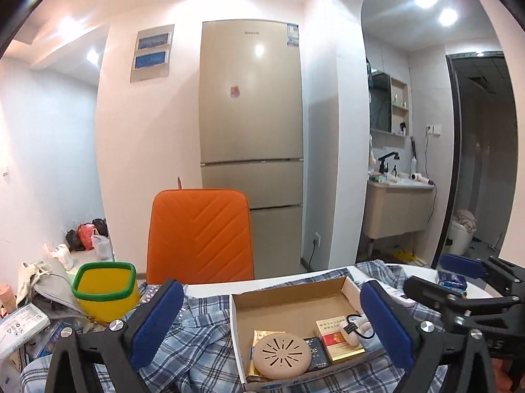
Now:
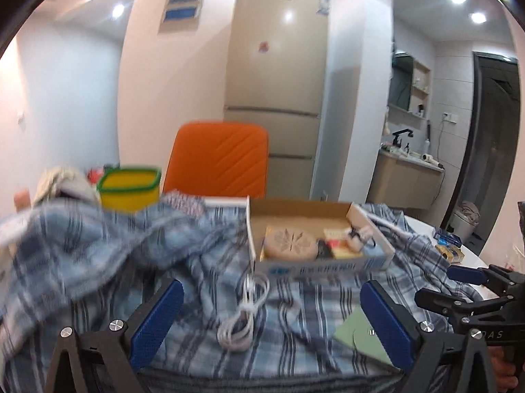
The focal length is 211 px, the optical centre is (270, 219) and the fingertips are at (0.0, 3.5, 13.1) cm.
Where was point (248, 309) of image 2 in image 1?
out of view
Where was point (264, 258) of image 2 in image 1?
[255, 373]
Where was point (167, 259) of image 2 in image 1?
[155, 388]
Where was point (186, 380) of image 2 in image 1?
out of view
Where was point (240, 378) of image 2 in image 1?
out of view
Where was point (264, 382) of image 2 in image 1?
out of view
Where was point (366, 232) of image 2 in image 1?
[363, 323]
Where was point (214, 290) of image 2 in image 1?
out of view
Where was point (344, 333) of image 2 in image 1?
out of view
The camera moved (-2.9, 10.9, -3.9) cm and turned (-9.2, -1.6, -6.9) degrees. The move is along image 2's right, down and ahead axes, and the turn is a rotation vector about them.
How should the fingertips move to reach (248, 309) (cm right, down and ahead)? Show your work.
In image 1: out of view, so can't triangulate
Depth by eye ≈ 21.8 cm
Right of the camera ≈ -2.4 cm
Down from the camera ≈ 9.9 cm
Offset = (right, down, depth) - fingertips = (-2.4, 9.9, 21.8) - (0.0, 3.5, 13.1) = (-2.4, 6.4, 8.7) cm
Would the fingertips close on that exact spot? no
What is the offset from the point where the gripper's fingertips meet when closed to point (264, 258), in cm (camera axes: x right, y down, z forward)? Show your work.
In image 1: (255, 373)
Lens distortion: too large to triangulate
Depth by eye ≈ 29.9 cm
Right of the camera = (x - centre x) * depth / focal length = (264 - 270) * 29.9 / 211 = -0.9 cm
Down from the camera = (y - centre y) * depth / focal length = (258 - 219) * 29.9 / 211 = 5.5 cm
Offset = (right, down, depth) - fingertips = (-0.9, 5.5, 29.9) - (0.0, 3.5, 13.1) = (-0.9, 2.0, 16.8) cm
Would the fingertips close on that exact spot? no
